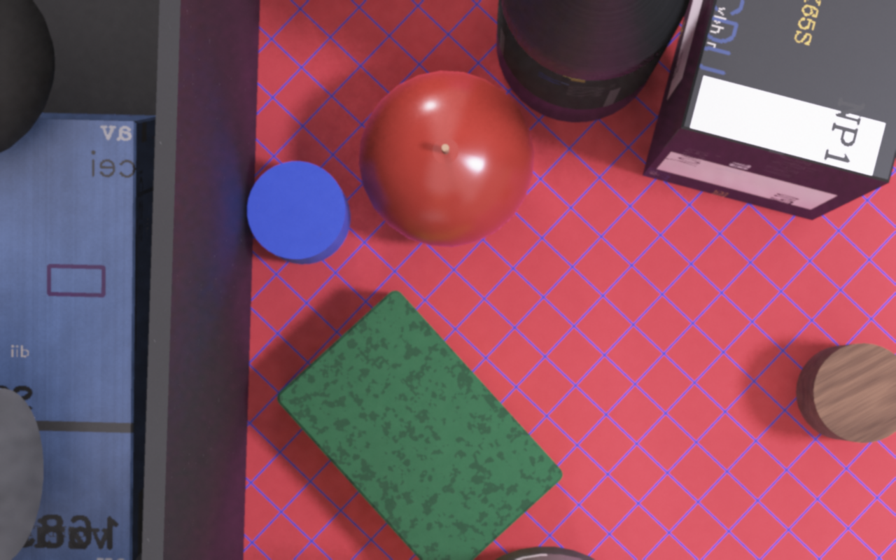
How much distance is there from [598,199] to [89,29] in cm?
19.9

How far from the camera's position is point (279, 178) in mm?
802

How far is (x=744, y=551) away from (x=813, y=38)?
22.8 cm

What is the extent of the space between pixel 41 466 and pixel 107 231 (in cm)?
8.3

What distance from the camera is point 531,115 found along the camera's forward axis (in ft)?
2.752

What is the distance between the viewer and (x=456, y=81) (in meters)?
0.793

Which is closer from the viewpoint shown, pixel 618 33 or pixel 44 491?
pixel 618 33

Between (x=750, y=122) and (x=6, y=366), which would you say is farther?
(x=6, y=366)

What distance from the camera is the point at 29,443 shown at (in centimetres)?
72.2

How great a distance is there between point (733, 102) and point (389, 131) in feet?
0.492

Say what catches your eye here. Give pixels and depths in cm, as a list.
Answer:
- sponge (419, 434): 80.1 cm

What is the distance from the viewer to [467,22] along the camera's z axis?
0.841 meters

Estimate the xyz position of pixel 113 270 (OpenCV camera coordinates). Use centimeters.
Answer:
(-11.2, -0.3, 75.7)

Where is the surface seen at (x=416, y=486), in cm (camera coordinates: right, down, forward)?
(-1.1, 7.3, 80.1)

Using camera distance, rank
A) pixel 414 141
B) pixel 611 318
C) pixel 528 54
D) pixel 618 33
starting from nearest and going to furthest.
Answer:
pixel 618 33 → pixel 528 54 → pixel 414 141 → pixel 611 318

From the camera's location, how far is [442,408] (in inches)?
31.57

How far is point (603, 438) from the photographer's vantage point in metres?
0.833

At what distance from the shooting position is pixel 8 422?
709 mm
